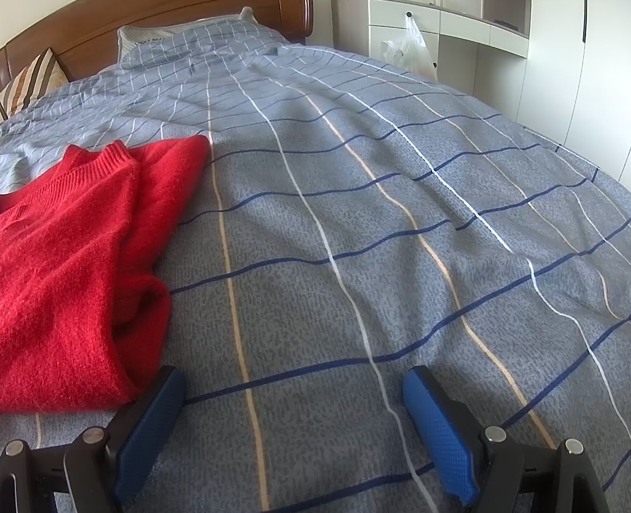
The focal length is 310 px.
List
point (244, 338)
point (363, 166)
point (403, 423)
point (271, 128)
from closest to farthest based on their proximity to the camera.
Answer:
1. point (403, 423)
2. point (244, 338)
3. point (363, 166)
4. point (271, 128)

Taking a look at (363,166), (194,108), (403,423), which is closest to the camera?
(403,423)

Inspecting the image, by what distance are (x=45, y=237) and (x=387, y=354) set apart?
0.172m

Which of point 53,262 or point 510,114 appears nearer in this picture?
point 53,262

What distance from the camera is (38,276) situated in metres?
0.101

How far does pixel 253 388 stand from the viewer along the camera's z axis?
0.295 ft

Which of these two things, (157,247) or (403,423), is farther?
(157,247)

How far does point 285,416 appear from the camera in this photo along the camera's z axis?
0.082m

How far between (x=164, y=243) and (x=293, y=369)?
94 millimetres

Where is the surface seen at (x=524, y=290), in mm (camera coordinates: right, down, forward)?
(97, 13, 120)

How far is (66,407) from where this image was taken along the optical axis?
7.4 cm

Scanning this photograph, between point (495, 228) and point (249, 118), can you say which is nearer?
point (495, 228)

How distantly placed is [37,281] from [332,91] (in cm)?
32.3

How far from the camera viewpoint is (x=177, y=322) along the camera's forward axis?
0.372 ft

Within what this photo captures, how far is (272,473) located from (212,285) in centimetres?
8.4

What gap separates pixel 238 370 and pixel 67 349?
6.3 cm

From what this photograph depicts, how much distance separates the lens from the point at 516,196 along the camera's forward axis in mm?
169

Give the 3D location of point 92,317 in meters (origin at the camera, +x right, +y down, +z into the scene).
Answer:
(-0.076, 0.019, 0.086)

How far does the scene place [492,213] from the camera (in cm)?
16.0

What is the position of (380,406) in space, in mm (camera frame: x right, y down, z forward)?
(20, 45, 85)

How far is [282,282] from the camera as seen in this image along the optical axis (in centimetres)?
13.1

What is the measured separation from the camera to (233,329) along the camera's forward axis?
11.2cm

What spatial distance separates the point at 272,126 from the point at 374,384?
0.701 feet
